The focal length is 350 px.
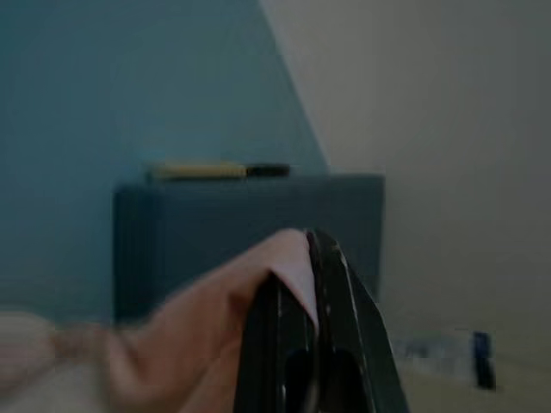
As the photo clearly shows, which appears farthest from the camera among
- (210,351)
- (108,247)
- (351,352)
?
(108,247)

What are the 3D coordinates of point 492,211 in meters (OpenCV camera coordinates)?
(0.552, 0.015, 0.893)

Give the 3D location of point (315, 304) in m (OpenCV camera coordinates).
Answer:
(0.008, 0.021, 0.074)

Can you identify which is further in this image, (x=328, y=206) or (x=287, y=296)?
(x=328, y=206)

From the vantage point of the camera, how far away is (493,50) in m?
0.841

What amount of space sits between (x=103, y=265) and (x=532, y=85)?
105.1 cm

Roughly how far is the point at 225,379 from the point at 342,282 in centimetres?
3.4

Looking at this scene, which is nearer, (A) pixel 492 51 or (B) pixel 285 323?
(B) pixel 285 323

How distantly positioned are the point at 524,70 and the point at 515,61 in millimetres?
30

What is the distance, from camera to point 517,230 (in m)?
0.872

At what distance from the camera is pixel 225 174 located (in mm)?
790

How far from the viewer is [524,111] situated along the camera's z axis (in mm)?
830

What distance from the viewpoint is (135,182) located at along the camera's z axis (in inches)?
30.50

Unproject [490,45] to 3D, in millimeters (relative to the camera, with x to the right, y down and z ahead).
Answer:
(515, -388, 842)

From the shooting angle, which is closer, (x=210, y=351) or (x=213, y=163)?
(x=210, y=351)

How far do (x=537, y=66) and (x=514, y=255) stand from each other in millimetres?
451

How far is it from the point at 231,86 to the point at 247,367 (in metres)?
0.796

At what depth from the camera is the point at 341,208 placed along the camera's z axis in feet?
2.779

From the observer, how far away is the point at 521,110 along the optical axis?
0.833 metres

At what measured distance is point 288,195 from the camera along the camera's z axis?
2.584ft

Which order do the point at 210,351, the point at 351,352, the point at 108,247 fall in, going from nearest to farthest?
the point at 351,352 → the point at 210,351 → the point at 108,247

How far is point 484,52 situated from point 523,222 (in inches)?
16.89

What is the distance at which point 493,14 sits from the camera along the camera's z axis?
82.3 cm
